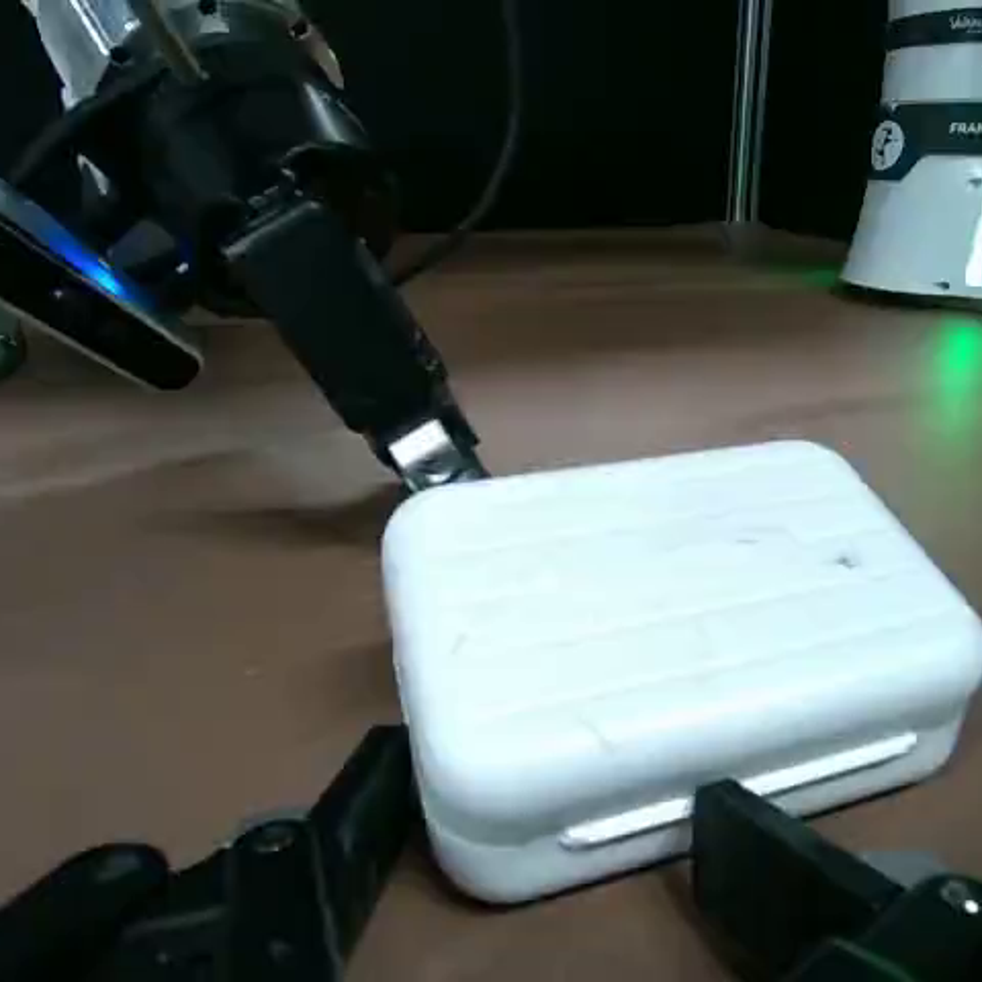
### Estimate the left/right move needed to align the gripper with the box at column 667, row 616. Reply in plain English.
Taken left-right from the claw, the box at column 667, row 616 is located 1.9 centimeters right.

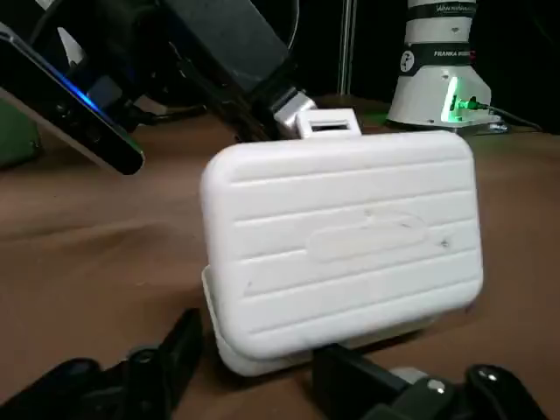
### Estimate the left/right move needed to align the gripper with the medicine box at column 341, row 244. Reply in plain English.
Taken left-right from the claw, the medicine box at column 341, row 244 is located 2.8 centimeters right.

